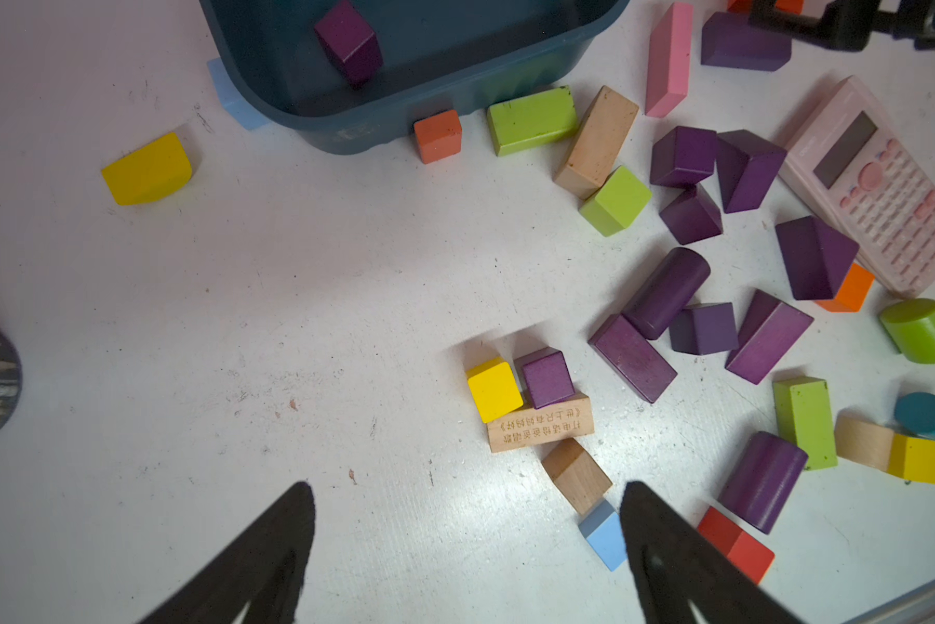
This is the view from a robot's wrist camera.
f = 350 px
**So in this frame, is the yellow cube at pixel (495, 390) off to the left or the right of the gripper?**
Right

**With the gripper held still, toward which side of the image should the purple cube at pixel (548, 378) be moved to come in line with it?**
Left

